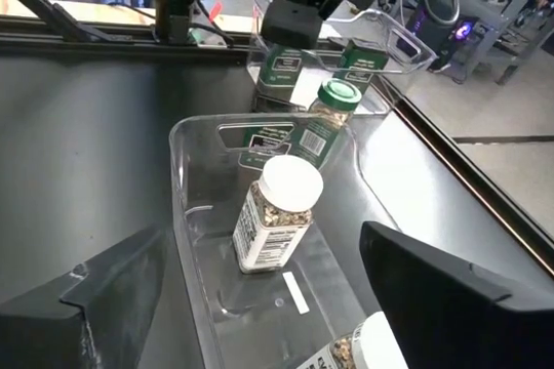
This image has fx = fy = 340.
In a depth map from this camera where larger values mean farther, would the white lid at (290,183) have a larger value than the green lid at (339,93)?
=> No
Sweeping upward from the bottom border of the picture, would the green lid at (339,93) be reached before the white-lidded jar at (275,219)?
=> No
